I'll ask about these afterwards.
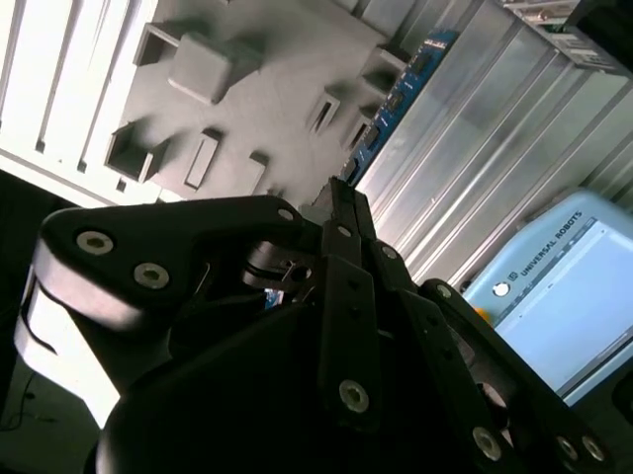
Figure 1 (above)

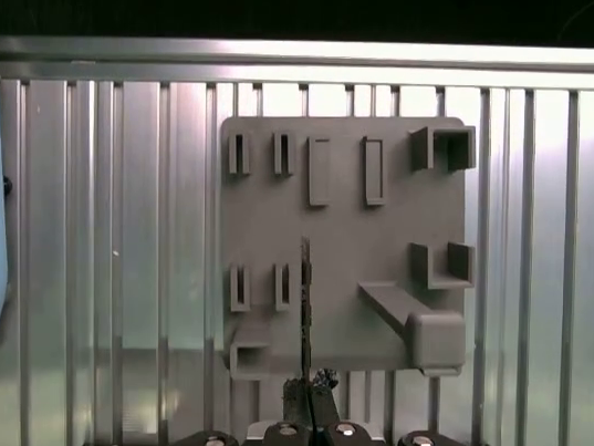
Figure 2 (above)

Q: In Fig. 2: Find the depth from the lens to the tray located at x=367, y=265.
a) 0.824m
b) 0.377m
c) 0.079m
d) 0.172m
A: b
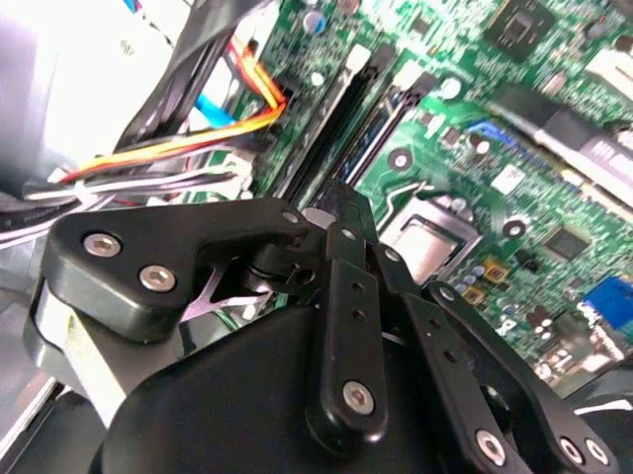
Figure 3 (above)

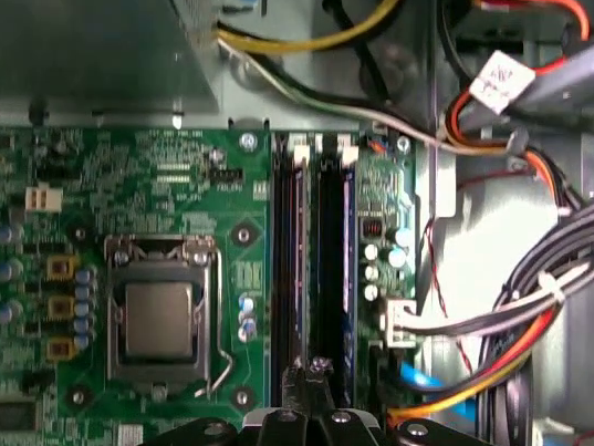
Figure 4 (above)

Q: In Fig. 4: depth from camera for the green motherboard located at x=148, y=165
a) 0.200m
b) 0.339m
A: a
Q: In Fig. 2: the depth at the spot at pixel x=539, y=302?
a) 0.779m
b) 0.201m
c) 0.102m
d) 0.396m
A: d
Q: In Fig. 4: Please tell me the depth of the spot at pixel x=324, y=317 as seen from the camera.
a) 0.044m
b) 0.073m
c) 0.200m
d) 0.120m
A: c
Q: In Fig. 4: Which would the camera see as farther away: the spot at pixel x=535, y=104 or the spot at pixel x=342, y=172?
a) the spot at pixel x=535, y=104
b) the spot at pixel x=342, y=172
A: b
